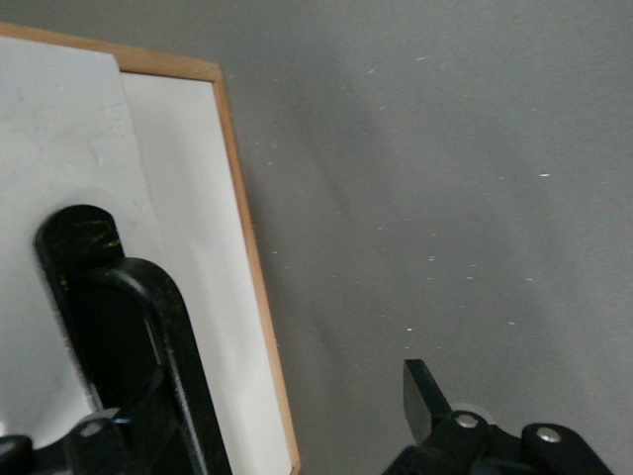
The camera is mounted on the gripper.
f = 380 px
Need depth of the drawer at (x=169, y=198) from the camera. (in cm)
21.3 centimetres
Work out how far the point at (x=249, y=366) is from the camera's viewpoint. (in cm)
28.5 centimetres
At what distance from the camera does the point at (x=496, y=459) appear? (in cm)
9.9 centimetres
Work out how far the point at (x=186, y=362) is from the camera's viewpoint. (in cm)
13.7 centimetres
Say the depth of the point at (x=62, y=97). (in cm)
14.6 centimetres
